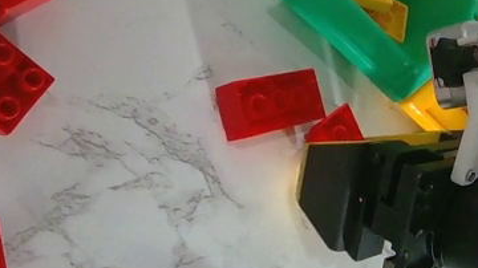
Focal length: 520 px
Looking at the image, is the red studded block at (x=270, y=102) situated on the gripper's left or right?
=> I'm going with right.
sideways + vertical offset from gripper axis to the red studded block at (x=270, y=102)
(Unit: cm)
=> Move 1.3 cm to the right and 8.7 cm down.
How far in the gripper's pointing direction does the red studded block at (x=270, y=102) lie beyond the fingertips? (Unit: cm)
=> That'd be 18.1 cm.
